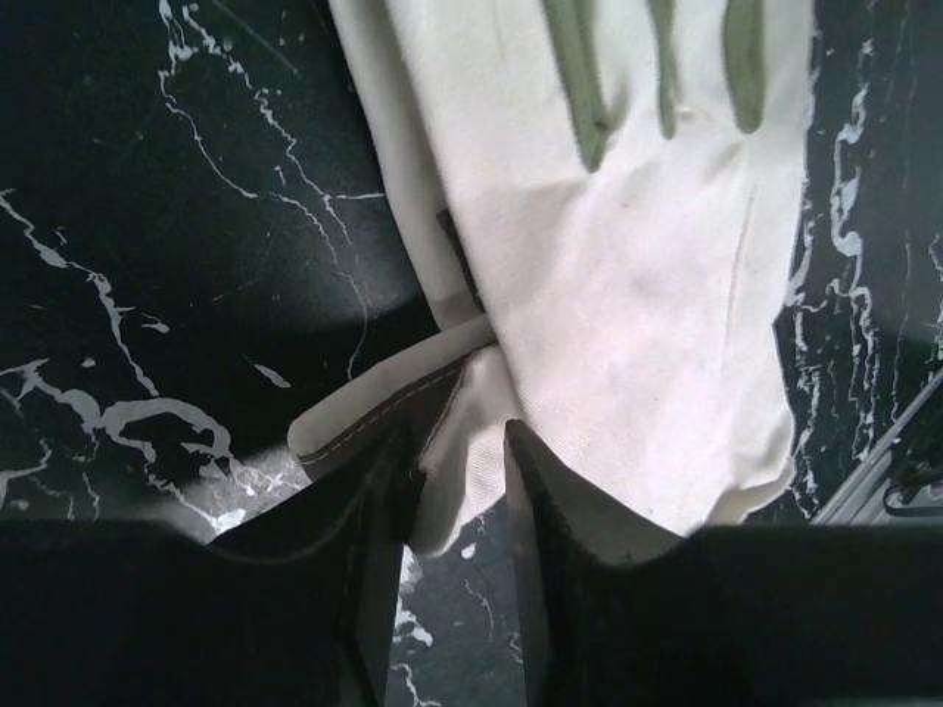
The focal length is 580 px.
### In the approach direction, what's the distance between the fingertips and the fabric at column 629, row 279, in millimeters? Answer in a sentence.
The forward offset of the fabric at column 629, row 279 from the gripper's fingertips along the tool axis is 38mm.

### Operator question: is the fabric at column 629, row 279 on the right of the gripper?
yes

